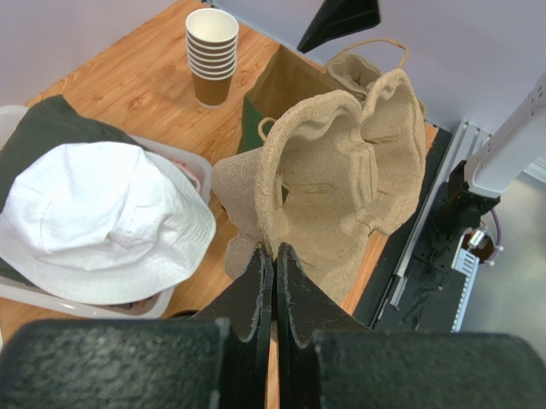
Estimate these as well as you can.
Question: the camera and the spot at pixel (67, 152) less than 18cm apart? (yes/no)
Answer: no

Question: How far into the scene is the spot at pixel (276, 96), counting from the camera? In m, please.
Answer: ~0.513m

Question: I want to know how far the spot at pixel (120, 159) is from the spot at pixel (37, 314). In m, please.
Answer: ~0.275m

